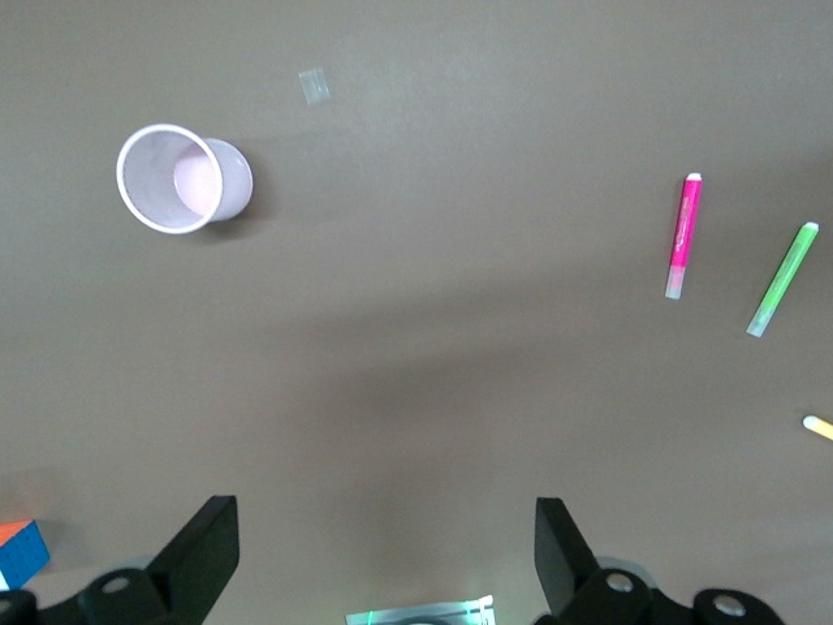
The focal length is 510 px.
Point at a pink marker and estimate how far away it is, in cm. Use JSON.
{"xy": [683, 237], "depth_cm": 53.4}
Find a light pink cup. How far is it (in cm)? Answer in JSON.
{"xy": [182, 179], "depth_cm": 51.0}
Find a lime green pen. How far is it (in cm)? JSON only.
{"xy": [782, 280], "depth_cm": 54.6}
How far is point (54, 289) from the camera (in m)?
0.55
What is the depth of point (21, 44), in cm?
48.7
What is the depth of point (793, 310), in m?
0.56
